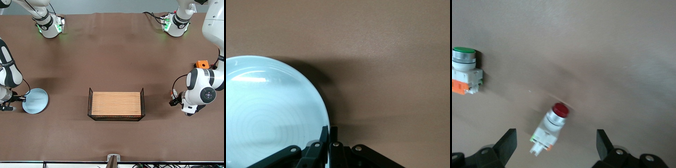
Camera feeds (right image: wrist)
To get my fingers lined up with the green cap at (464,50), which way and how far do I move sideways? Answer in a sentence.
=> Centering the tool tip on the green cap at (464,50) calls for a sideways translation of 13 cm left.
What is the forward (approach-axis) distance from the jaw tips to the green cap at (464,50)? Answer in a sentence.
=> In the gripper's forward direction, the gap from the tips to the green cap at (464,50) measures 3 cm.
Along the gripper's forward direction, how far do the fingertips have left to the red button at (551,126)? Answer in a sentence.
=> Along the tool axis, the red button at (551,126) sits beyond the tool tip by 2 cm.
